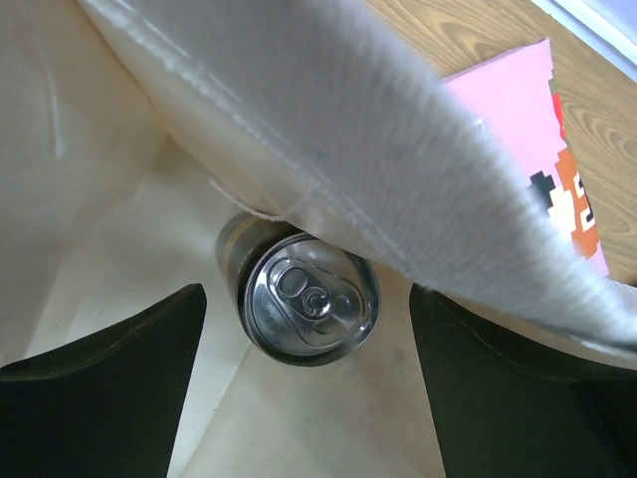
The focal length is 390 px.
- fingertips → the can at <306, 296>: 0.1 inches
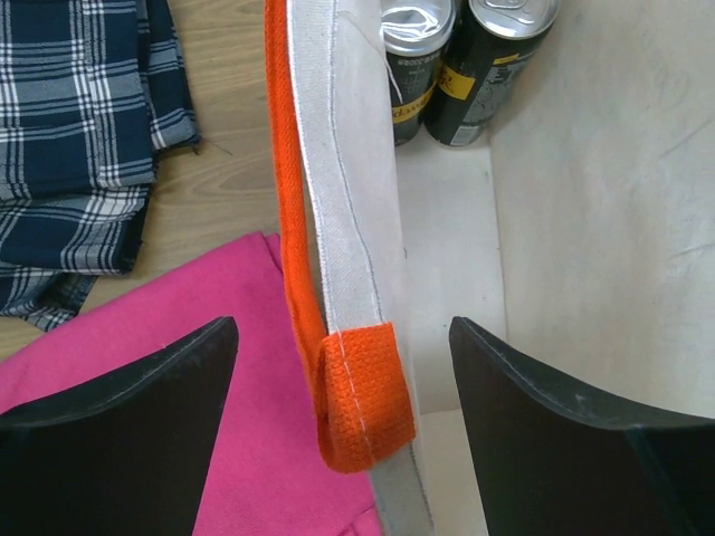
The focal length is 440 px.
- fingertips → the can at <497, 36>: 8.1 inches
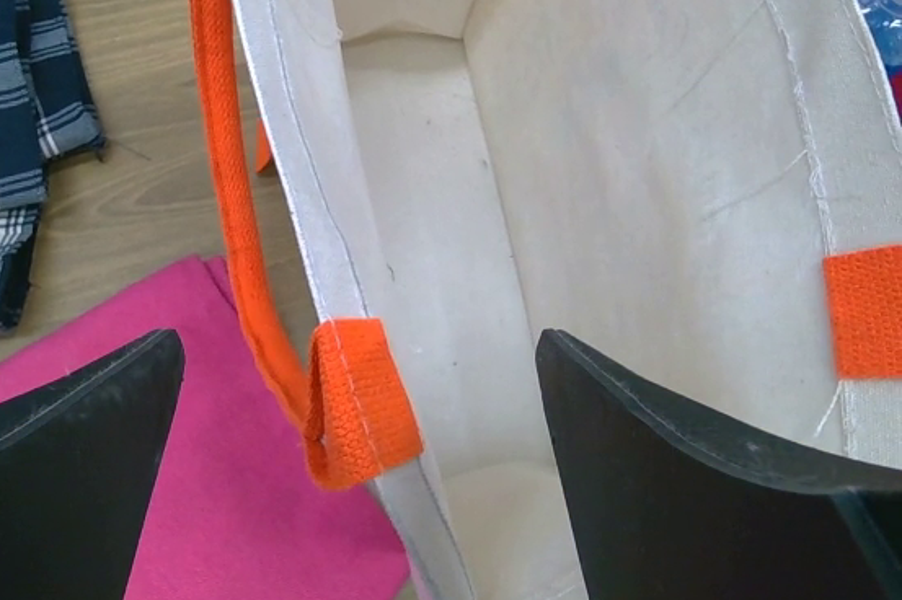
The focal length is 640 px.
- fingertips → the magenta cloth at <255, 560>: 9.6 inches
